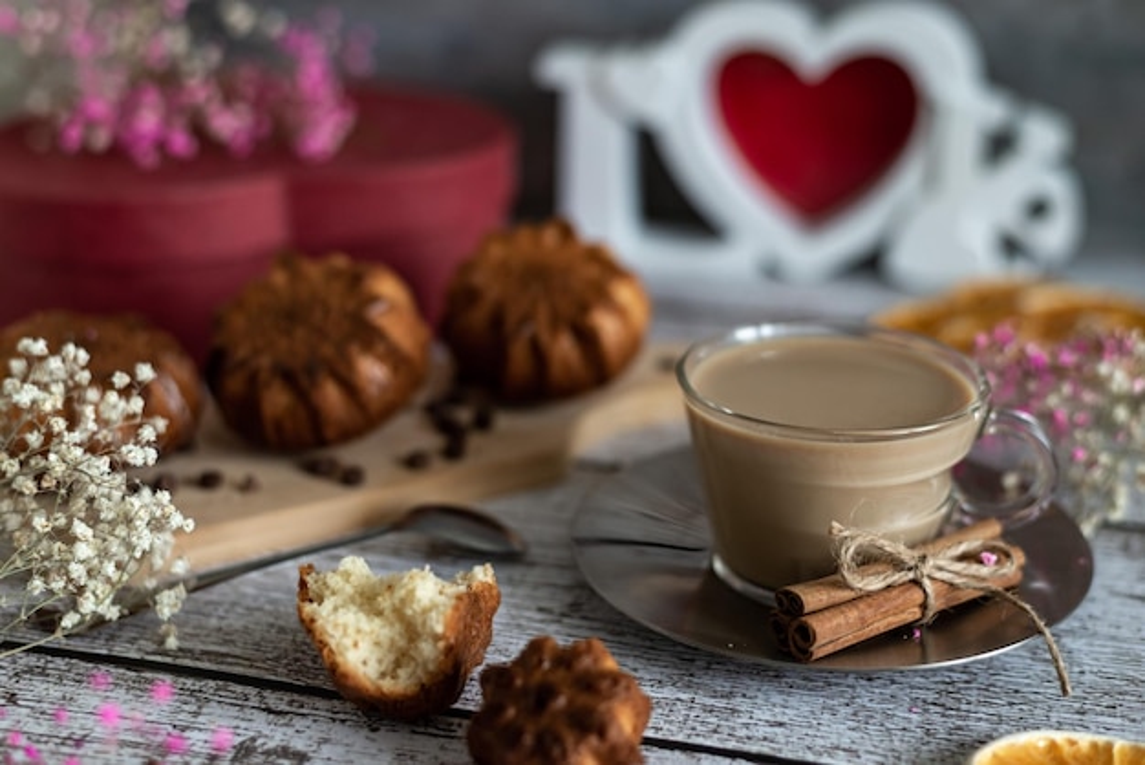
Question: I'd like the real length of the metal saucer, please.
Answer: 14 cm.

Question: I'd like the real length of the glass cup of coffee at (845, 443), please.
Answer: 10 cm.

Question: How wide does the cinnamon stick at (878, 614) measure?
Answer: 1 cm.

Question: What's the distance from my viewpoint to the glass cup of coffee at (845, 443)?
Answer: 55 cm.

